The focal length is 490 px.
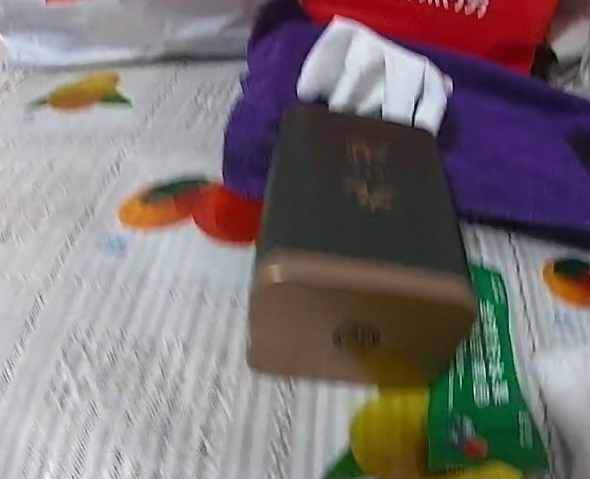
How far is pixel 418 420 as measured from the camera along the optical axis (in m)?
0.19

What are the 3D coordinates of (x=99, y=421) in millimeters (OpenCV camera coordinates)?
(-78, 67, 173)

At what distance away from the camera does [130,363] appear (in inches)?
7.68

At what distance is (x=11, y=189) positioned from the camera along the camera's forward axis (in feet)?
0.90

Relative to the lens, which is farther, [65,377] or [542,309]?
[542,309]

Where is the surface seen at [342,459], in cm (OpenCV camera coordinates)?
(1.8, 8.3, 17.3)

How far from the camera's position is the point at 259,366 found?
0.19 meters

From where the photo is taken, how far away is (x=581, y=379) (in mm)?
200

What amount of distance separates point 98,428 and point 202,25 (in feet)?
1.08

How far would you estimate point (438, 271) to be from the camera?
166 mm

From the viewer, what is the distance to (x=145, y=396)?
7.25 inches

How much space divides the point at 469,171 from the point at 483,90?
0.20 metres

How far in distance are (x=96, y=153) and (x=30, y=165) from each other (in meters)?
0.05

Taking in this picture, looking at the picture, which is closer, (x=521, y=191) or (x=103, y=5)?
(x=521, y=191)

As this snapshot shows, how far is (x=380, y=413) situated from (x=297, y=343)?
0.157 feet

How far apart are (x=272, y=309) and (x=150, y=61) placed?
0.33 m

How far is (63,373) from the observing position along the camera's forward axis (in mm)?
187

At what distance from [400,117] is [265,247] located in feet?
0.63

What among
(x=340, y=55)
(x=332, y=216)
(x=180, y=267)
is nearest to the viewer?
(x=332, y=216)

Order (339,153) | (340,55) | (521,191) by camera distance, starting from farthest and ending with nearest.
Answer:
(340,55) > (521,191) > (339,153)

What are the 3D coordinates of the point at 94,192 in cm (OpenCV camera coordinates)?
(-11.7, -3.3, 27.5)

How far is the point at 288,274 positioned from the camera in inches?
6.26

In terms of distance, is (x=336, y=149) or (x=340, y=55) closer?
(x=336, y=149)
